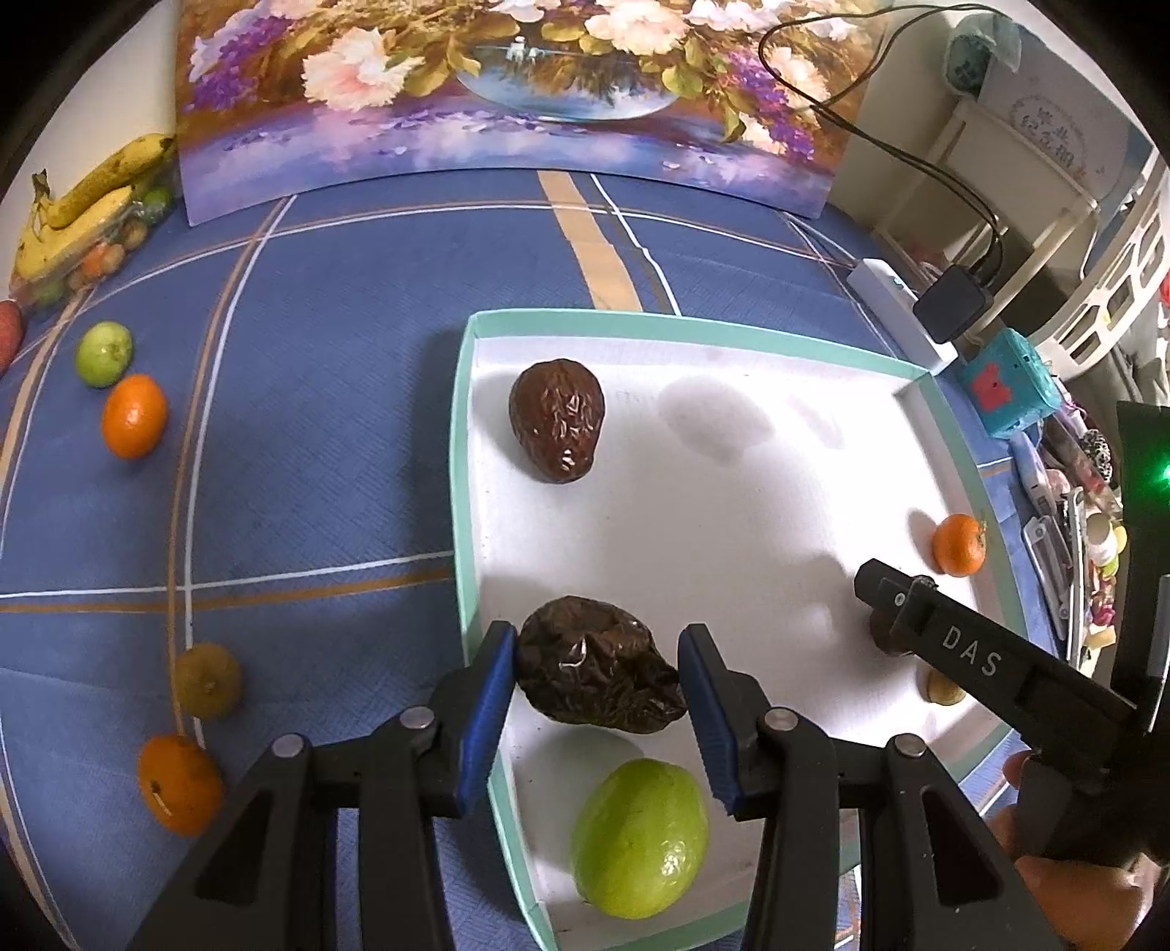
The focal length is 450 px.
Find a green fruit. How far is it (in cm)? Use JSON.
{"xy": [640, 833], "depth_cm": 9.5}
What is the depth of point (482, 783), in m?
0.07
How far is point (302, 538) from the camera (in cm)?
13.6
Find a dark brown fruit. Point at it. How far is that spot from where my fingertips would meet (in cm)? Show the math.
Where the fingertips would meet: pixel (590, 629), depth: about 13.1 cm
Dark brown fruit: pixel (558, 401), depth: about 14.7 cm
Forward = object depth - fingertip depth = 14.7 - 13.1 = 1.6 cm
Right of the fingertips: about -1.1 cm
Down from the fingertips: about -7.2 cm
Total distance = sqrt(forward^2 + right^2 + down^2) = sqrt(1.6^2 + (-1.1)^2 + (-7.2)^2) = 7.5 cm
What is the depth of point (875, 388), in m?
0.24
